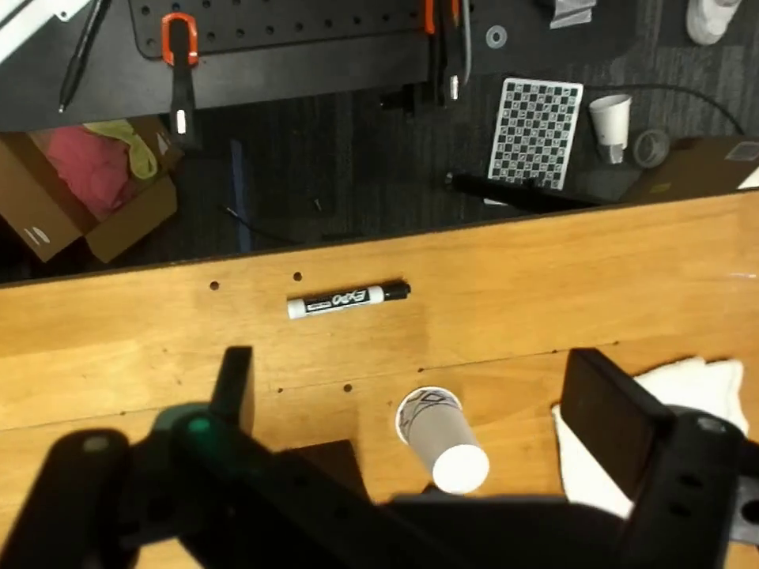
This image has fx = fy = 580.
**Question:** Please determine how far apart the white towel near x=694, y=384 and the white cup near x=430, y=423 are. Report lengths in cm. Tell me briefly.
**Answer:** Roughly 30.8 centimeters in a straight line.

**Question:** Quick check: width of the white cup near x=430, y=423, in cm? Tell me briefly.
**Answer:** I'd estimate 5.5 centimeters.

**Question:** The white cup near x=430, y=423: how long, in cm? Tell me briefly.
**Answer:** About 11.3 centimeters.

